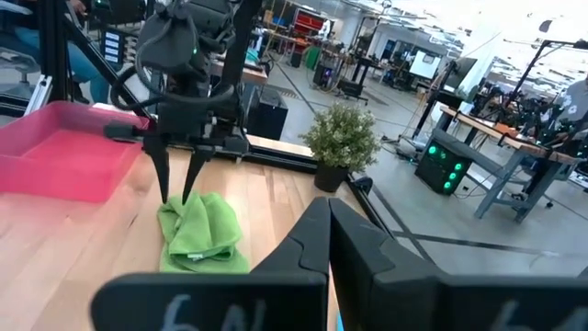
The spot at x=149, y=165 sits 0.63 meters from the camera.
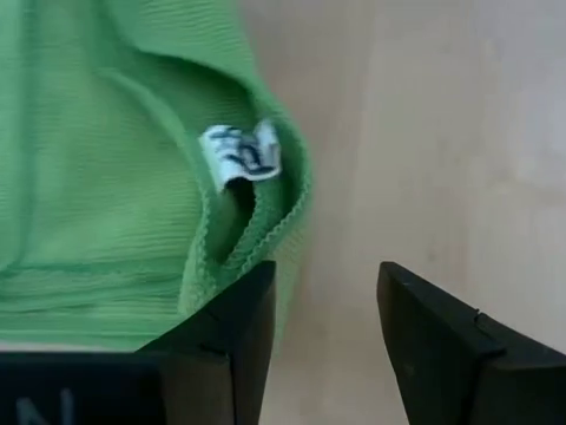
The spot at x=382, y=19 sits 0.18 meters from the camera.
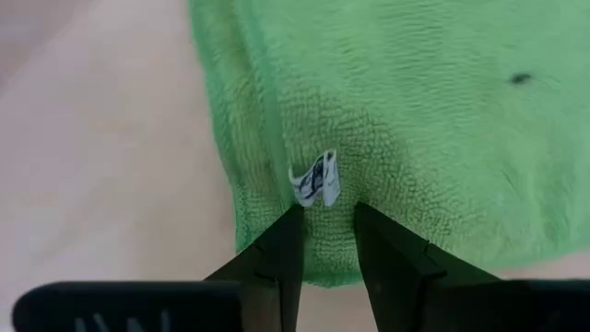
The spot at x=277, y=174 sits 0.11 meters from the camera.
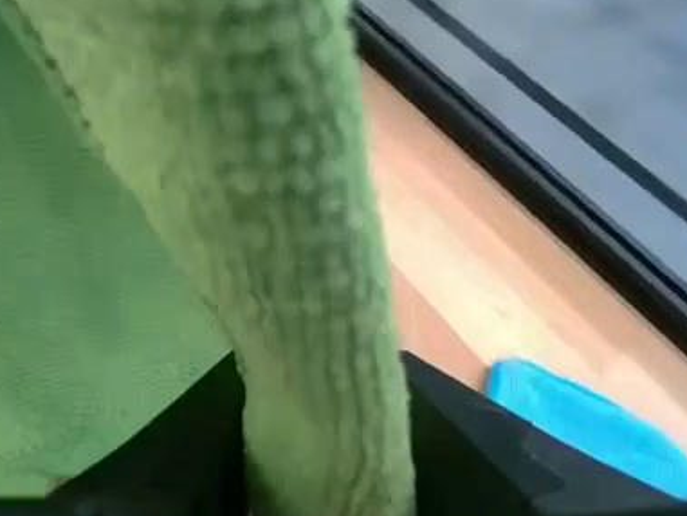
The spot at x=559, y=62 sits 1.96 meters from the camera.
